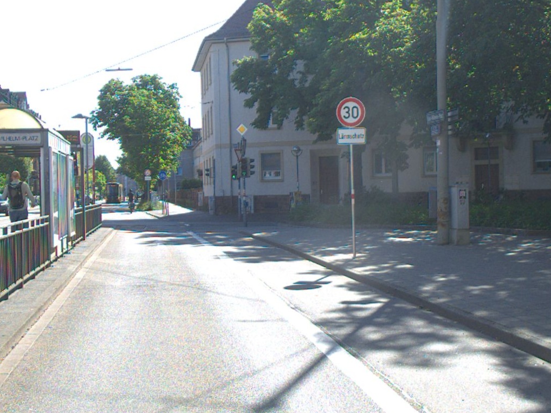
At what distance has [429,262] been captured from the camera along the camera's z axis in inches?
640

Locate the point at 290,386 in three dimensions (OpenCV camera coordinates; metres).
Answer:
(0.12, 1.35, 6.91)

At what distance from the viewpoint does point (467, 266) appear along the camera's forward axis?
596 inches

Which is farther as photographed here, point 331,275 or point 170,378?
point 331,275

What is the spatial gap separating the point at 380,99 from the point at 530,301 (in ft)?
74.7

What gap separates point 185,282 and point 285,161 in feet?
126

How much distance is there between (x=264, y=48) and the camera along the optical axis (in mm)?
48171

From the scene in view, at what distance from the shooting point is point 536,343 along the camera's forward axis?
8510mm

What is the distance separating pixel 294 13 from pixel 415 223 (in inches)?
776

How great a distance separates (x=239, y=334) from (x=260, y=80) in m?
37.0

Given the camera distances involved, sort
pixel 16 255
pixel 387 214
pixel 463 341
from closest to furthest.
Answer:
1. pixel 463 341
2. pixel 16 255
3. pixel 387 214

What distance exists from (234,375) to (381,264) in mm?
9531

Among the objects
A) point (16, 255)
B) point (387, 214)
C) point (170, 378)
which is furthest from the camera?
point (387, 214)

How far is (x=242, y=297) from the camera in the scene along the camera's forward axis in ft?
40.8

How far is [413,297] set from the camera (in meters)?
12.4

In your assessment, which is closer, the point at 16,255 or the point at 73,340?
the point at 73,340

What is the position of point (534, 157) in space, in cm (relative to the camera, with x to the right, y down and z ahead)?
(1350, -243, 4610)

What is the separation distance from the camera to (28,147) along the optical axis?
18045 mm

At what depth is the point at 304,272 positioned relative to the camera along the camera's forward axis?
16.2 m

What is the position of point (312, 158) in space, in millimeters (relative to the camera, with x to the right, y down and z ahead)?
(2180, -2713, 52293)

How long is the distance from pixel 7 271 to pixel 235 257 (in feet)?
27.8

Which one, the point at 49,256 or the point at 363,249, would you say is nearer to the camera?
the point at 49,256

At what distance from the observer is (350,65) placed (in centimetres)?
3271
